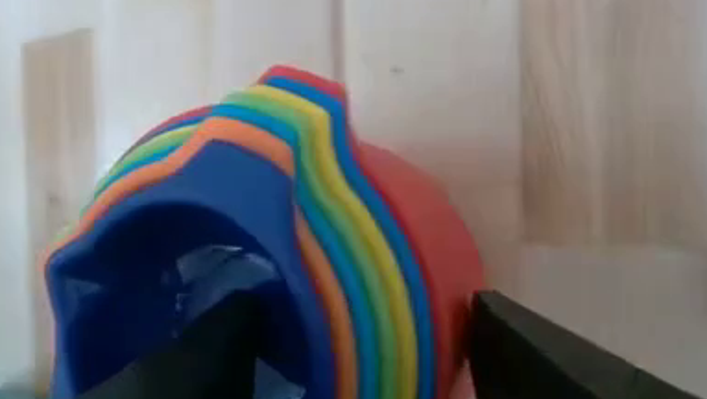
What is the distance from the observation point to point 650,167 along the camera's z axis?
0.399 ft

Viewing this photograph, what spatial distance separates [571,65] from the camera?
0.127 m

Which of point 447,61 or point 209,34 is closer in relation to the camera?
point 447,61

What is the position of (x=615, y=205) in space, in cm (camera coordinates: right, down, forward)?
(5.2, 0.1, 12.4)

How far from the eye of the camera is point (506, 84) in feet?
0.431

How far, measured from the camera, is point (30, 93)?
0.609 ft

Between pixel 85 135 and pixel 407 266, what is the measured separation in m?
0.128

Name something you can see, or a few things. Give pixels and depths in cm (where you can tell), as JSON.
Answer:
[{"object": "blue innermost cup", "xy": [287, 320]}, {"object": "red outermost cup", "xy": [427, 278], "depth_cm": 9.2}]

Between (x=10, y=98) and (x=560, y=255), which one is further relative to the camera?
(x=10, y=98)

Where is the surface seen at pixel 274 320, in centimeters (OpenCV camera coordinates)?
(-1.3, 1.9, 9.5)

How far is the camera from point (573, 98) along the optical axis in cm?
12.7

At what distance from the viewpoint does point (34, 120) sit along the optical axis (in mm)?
185

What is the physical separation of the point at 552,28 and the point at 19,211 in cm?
16.8

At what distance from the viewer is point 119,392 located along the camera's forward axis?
66 mm

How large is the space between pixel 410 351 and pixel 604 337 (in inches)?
2.21

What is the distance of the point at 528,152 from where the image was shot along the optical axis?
130 mm

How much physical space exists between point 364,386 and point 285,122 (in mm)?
41

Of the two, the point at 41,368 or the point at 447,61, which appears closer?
the point at 447,61
